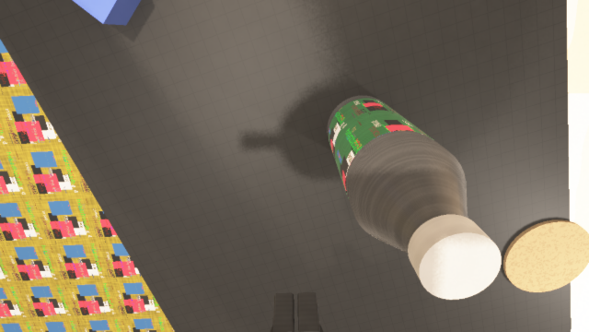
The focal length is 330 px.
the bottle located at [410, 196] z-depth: 14.6 cm
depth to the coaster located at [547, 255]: 35.2 cm
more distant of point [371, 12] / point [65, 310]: Point [65, 310]
